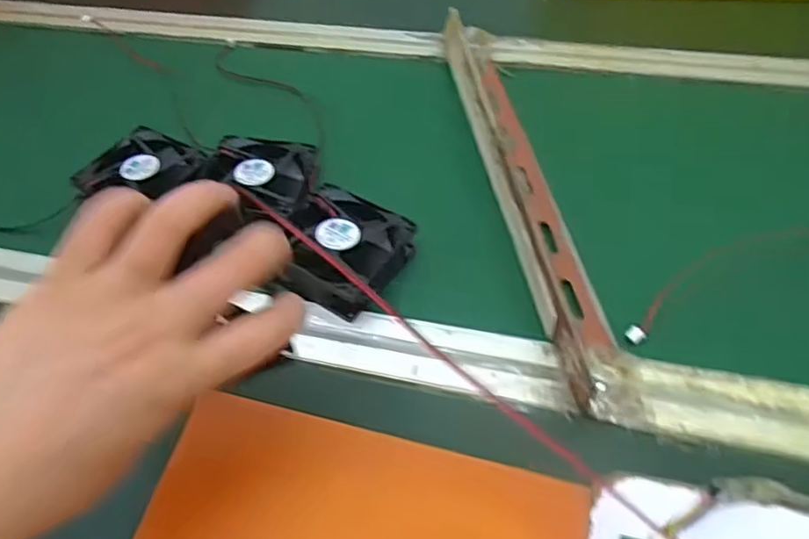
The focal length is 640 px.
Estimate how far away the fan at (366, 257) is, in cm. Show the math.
Edges: (291, 216), (401, 271)
Physical size ≈ 8.4 cm
Apparent size = √((401 - 291)² + (271 - 216)²) = 123 px
Distance = focal length · physical size / apparent size = 640 · 8.4 / 123 = 43.7 cm
